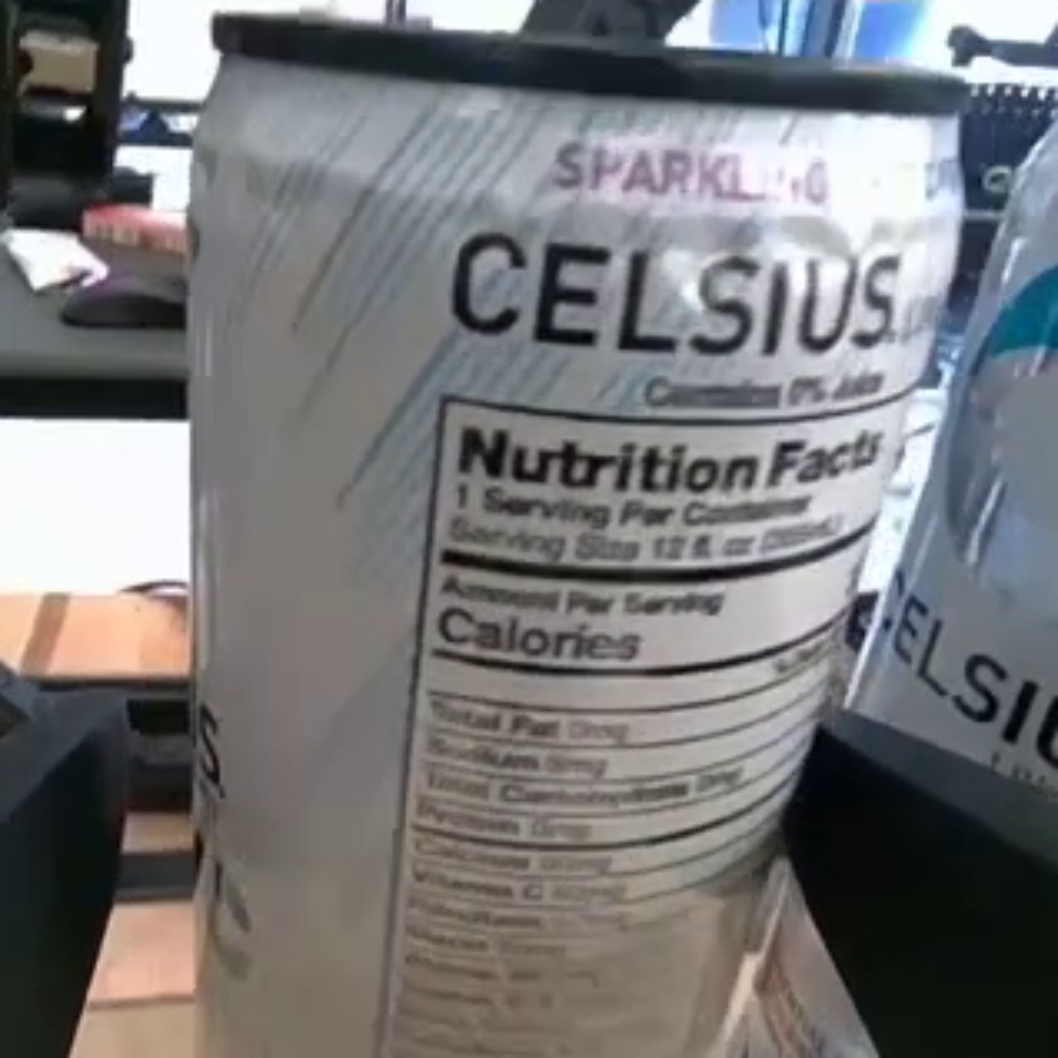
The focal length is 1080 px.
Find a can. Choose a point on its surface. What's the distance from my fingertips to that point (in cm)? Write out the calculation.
Where the fingertips would meet: pixel (479, 731), depth ~ 10.9 cm
Can: pixel (570, 264), depth ~ 6.2 cm
Ahead = object depth - fingertip depth = 6.2 - 10.9 = -4.7 cm
Right of the fingertips ~ 0.1 cm
Down from the fingertips ~ -3.5 cm
Total distance = sqrt(ahead**2 + right**2 + down**2) = sqrt((-4.7)**2 + 0.1**2 + (-3.5)**2) = 5.9 cm
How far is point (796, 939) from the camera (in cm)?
11.8
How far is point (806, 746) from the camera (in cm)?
9.1
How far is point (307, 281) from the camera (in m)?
0.068
